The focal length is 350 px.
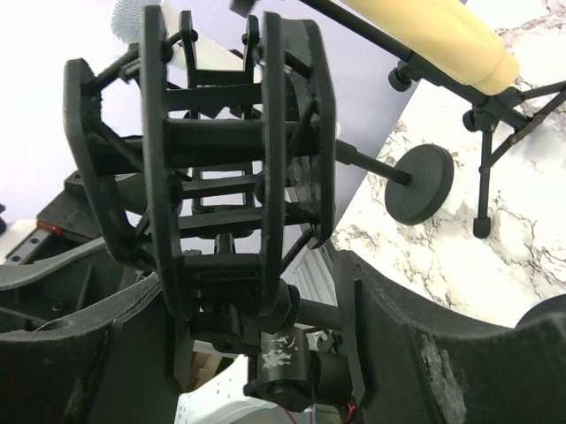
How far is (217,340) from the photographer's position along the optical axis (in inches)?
4.76

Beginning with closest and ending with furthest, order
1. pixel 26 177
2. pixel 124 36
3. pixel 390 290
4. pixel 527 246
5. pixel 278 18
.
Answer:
pixel 278 18, pixel 390 290, pixel 124 36, pixel 527 246, pixel 26 177

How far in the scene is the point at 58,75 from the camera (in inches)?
19.00

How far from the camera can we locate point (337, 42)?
0.531 m

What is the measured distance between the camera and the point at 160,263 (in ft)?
0.231

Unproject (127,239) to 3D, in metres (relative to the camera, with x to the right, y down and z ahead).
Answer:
(-0.037, 0.006, 0.081)

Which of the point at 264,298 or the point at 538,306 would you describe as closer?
the point at 264,298

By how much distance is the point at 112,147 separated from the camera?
0.075 m

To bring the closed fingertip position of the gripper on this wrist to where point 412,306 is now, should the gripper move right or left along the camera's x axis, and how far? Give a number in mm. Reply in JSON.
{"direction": "right", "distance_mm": 37}

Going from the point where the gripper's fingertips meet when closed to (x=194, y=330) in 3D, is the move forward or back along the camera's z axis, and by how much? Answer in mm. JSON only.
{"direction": "back", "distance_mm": 31}

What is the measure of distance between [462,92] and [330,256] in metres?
0.377

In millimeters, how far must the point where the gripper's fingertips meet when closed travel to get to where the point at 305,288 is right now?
532

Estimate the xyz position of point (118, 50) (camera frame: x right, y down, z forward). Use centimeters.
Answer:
(-23.4, -22.8, 48.0)

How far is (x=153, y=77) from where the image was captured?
0.064 meters

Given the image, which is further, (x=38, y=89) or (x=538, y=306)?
(x=38, y=89)

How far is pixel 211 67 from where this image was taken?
0.296 metres

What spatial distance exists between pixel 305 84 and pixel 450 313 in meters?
0.062

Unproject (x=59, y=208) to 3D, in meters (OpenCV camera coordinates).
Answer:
(-0.188, -0.005, 0.286)

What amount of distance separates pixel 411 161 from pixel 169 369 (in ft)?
1.439

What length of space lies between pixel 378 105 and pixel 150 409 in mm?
585

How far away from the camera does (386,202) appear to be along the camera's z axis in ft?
1.623

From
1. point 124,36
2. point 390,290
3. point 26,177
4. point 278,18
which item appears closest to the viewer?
point 278,18

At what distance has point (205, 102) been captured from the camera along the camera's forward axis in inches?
3.23

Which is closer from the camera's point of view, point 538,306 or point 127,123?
point 538,306

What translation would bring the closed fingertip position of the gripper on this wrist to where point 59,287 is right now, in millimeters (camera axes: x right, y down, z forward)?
(-134, 26, 65)

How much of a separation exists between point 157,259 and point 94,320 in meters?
0.023

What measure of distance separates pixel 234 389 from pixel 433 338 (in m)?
0.433
